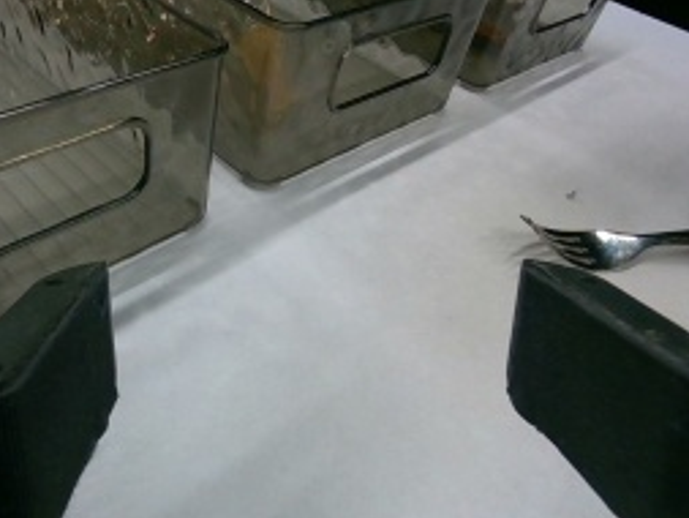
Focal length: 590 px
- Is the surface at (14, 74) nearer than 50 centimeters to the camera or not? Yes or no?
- yes
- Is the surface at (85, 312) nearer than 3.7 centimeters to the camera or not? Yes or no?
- no
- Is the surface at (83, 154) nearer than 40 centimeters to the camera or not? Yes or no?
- yes
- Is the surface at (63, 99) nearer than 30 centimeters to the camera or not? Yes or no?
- yes
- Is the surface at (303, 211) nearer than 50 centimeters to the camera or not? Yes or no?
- yes
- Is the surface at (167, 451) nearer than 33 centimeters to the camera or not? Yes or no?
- yes
